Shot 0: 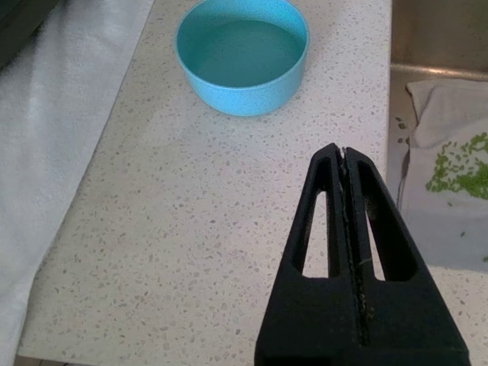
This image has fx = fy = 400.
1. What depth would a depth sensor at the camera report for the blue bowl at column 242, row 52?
About 0.382 m
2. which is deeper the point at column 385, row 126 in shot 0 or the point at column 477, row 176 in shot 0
The point at column 477, row 176 in shot 0
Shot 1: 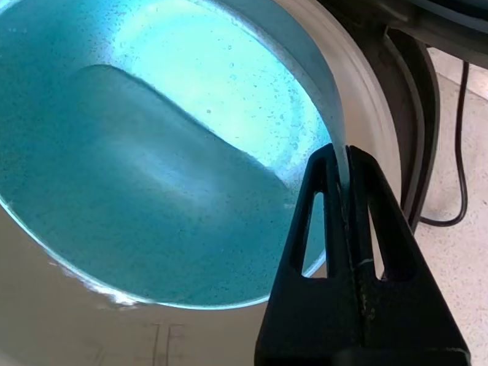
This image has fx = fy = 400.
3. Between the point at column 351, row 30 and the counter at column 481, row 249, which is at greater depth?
The counter at column 481, row 249
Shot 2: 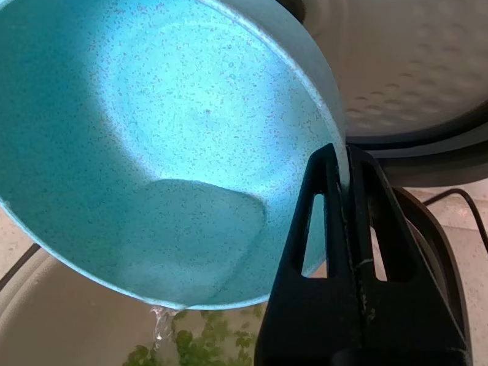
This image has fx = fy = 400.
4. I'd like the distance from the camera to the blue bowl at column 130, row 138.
About 0.183 m
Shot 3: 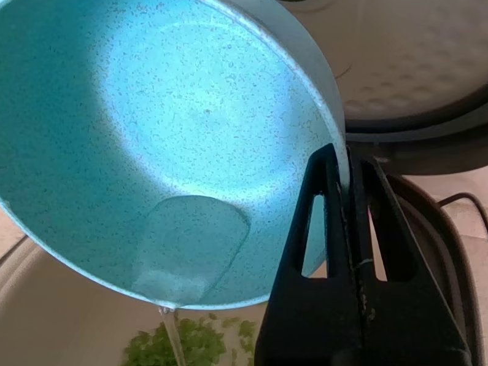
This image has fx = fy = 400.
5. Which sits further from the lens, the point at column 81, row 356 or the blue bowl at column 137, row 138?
The point at column 81, row 356
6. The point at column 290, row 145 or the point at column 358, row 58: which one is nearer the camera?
The point at column 290, row 145
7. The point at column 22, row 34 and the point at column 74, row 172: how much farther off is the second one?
About 0.042 m
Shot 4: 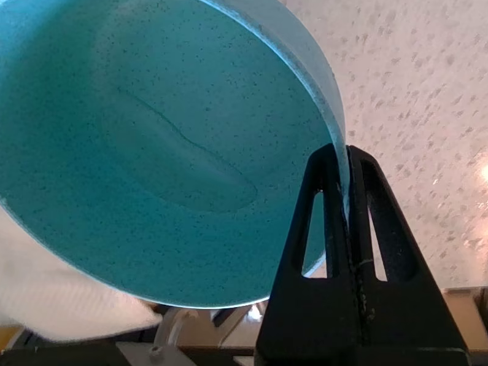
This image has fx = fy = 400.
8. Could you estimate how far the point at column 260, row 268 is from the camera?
About 0.159 m
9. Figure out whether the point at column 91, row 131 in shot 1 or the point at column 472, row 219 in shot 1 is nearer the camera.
The point at column 91, row 131 in shot 1
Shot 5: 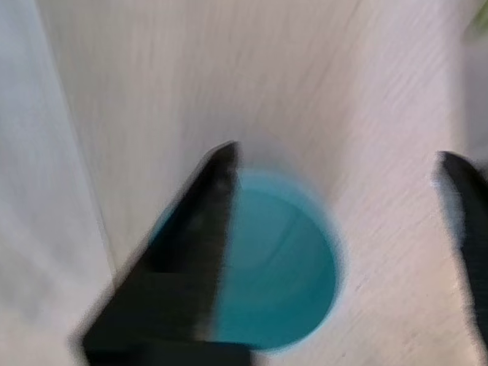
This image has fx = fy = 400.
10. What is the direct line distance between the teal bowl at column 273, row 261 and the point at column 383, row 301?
About 0.090 m
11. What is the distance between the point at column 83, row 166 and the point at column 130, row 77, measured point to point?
About 0.070 m
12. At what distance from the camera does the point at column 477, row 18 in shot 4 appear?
About 0.174 m
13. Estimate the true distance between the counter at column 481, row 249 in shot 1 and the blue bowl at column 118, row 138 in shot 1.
About 0.444 m
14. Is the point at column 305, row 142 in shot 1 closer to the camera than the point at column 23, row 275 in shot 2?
Yes
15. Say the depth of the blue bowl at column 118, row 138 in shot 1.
About 0.172 m
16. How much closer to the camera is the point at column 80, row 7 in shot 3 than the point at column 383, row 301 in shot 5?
0.160 m
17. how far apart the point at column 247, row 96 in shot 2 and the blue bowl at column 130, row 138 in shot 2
About 0.057 m
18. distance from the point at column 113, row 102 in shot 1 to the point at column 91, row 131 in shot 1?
About 0.014 m
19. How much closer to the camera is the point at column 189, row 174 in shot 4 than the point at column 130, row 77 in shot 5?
0.092 m
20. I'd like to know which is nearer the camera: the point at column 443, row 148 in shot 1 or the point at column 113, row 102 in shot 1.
The point at column 113, row 102 in shot 1
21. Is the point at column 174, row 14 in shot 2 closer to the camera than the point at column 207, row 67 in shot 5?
Yes
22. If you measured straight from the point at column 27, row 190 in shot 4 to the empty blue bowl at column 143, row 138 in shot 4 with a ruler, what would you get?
About 0.045 m
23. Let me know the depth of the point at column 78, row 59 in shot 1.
About 0.150 m
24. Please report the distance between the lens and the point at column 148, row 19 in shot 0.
About 0.427 m
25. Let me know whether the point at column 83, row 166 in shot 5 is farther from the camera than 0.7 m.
No
